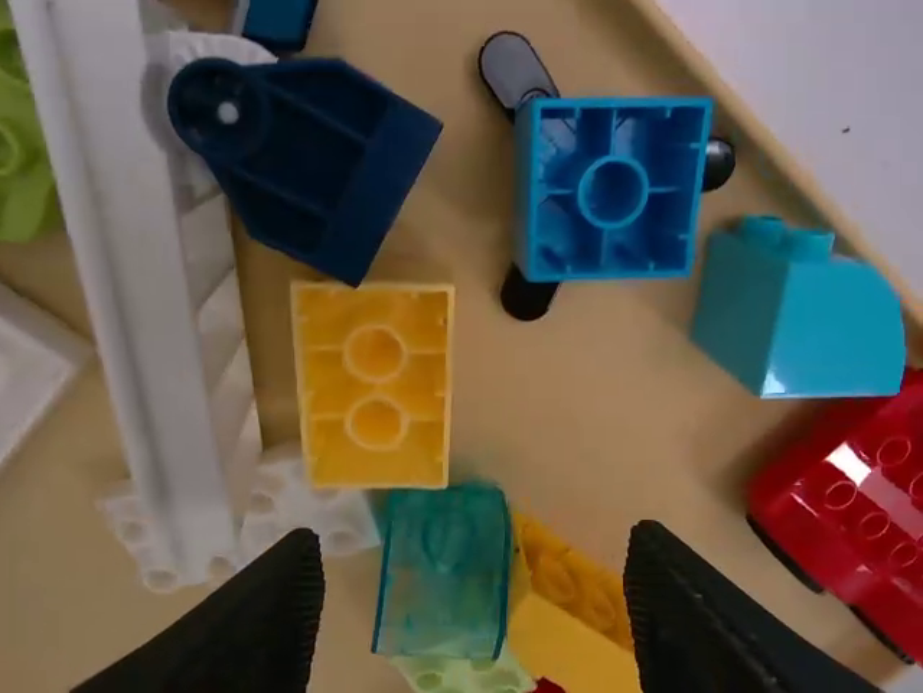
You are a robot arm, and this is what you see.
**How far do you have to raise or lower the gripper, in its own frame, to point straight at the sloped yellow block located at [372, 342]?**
22 millimetres up

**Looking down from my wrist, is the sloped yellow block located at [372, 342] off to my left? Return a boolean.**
True

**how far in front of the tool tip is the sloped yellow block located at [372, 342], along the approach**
Roughly 37 millimetres

